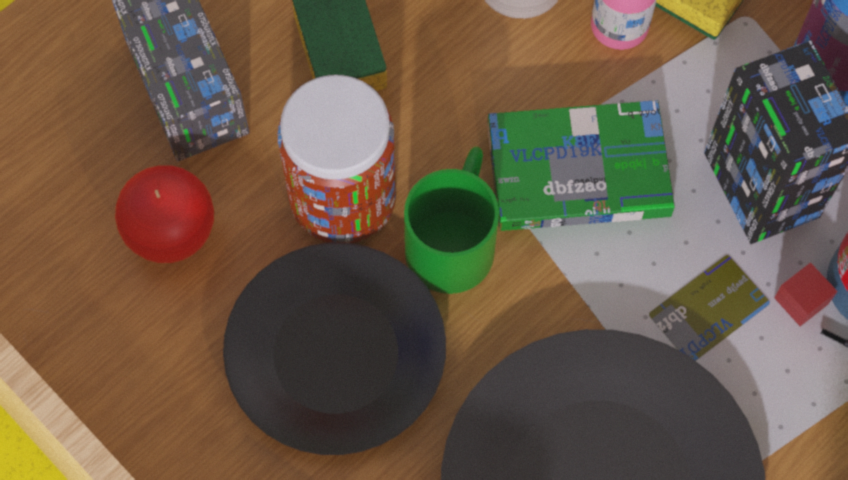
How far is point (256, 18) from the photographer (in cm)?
147.5

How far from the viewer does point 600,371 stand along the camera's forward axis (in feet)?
4.41

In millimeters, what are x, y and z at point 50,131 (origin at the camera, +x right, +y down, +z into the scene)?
(-315, -92, 1435)

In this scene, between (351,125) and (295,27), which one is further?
(295,27)

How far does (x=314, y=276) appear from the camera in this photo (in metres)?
1.38

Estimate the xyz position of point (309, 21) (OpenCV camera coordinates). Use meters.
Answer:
(-0.096, -0.184, 1.430)

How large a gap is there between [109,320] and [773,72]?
0.56m

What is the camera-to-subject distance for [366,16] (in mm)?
1432

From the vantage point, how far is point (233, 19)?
1.47 metres

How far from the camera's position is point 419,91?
1449 mm

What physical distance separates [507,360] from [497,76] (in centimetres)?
26.3

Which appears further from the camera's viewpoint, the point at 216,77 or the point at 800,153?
the point at 216,77

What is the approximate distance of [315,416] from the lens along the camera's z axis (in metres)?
1.34

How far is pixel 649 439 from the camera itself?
1.33 meters

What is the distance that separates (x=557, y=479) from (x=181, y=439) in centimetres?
29.6
